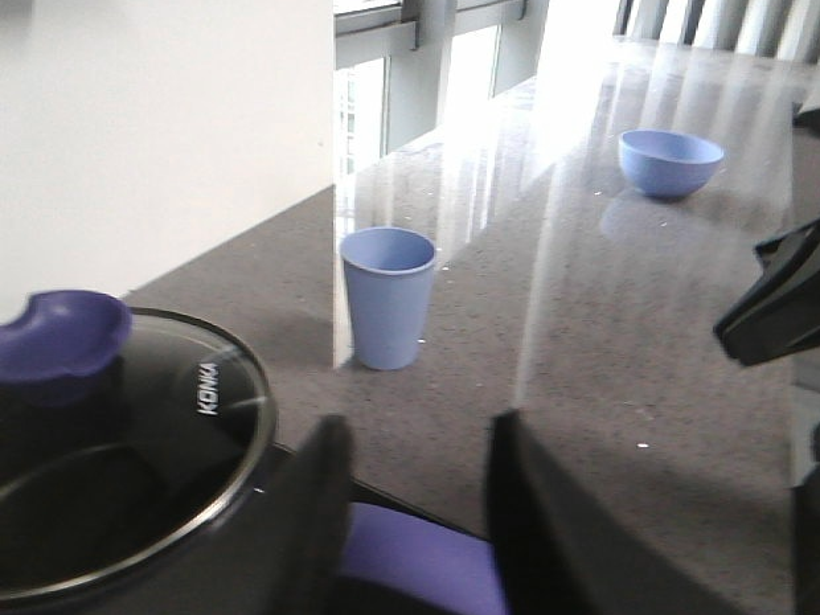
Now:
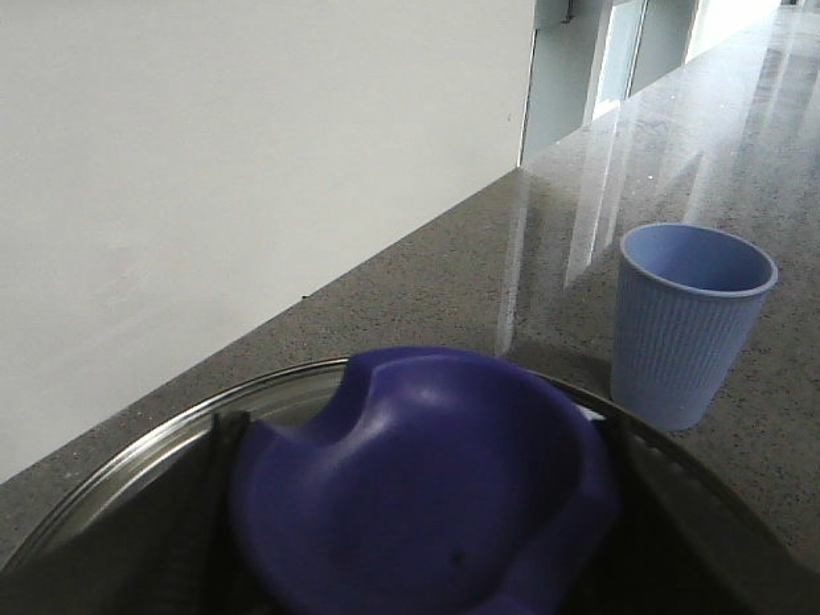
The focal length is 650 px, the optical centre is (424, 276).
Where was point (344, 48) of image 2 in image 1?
[151, 98]
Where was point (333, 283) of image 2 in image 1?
[157, 279]
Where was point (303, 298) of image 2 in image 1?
[130, 291]
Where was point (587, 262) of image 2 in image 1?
hidden
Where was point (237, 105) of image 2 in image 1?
[58, 145]
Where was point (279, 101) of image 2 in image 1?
[95, 140]
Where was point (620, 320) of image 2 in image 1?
[348, 295]
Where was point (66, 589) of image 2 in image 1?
on the gripper
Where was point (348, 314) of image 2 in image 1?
[165, 301]
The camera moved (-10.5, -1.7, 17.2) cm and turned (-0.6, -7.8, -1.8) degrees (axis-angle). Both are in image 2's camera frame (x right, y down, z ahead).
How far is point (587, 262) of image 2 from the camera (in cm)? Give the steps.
In image 1: hidden, so can't triangulate
Depth by eye: about 57.7 cm
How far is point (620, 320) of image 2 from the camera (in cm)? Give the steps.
In image 1: (348, 295)
Lens distortion: small
With the camera's turn undone = (348, 295) rotated by (0.6, 7.8, 1.8) degrees = (436, 287)
Disparity in x = 436 - 620 = -184 px
Pixels from centre = 436 - 424 = 12 px
Depth = (focal length * move right - pixels from centre * move ahead) / disparity = (650 * (-10.5) - 12 * 17.2) / (-184) = (-6825 - 206.4) / (-184) = -7031.4 / (-184) = 38.2 cm
